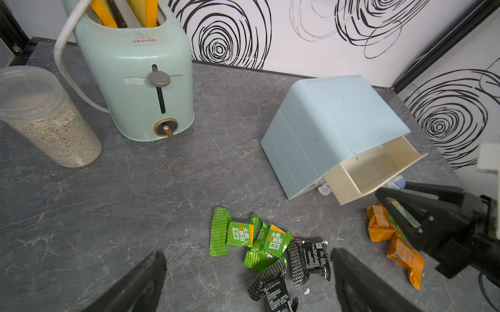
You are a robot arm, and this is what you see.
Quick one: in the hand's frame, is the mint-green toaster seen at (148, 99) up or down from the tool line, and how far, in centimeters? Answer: Up 4.6 cm.
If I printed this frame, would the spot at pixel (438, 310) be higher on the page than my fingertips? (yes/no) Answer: No.
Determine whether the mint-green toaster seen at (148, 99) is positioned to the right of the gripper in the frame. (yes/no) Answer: No.
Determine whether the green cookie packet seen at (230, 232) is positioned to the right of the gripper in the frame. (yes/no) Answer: No.
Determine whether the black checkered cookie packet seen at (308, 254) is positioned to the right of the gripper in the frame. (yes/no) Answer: Yes.
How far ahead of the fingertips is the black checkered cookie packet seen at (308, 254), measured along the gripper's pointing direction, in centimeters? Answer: Approximately 13.1 cm.
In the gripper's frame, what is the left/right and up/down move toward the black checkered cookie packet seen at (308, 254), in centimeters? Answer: Right 10.1 cm, then down 18.1 cm.
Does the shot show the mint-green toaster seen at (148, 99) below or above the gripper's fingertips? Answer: Above.
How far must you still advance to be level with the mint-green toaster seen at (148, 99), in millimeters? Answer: Approximately 190 mm.
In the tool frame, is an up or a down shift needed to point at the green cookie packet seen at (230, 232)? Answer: Down.
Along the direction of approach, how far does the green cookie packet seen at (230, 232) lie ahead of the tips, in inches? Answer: Approximately 5.2 in.
